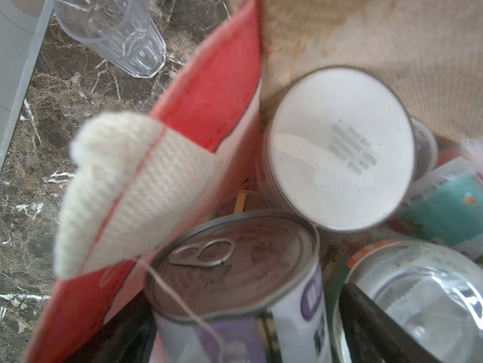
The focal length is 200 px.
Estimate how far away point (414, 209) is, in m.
0.151
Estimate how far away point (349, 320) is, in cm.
8.7
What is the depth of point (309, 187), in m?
0.106
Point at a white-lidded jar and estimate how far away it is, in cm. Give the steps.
Position in the image: (334, 168)
Edge pixels: (275, 113), (409, 186)
Apparent span = √((409 - 275)² + (186 - 113)²) = 153 px
Actual span ≈ 8.2 cm
Distance from the camera = focal length × actual span / apparent span = 200 × 8.2 / 153 = 10.7 cm
